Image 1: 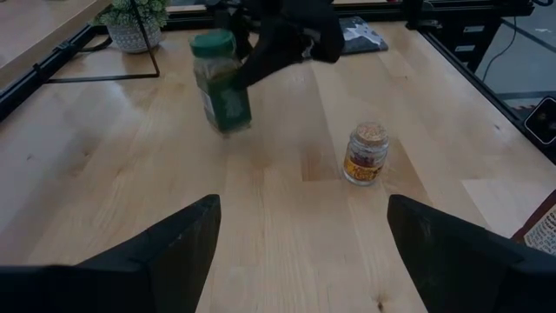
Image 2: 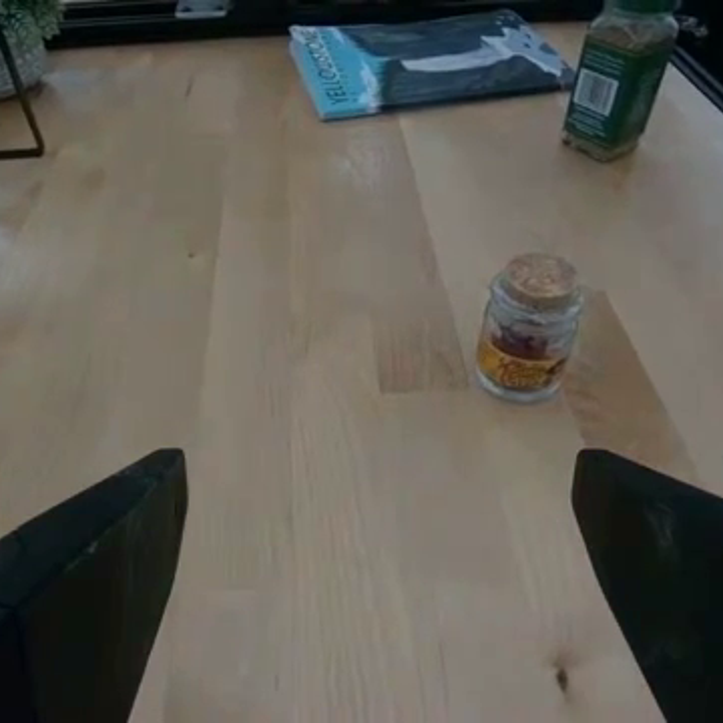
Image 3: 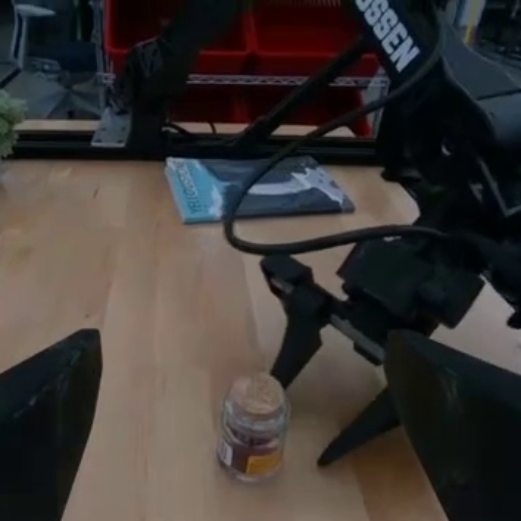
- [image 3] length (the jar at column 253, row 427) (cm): 6.3
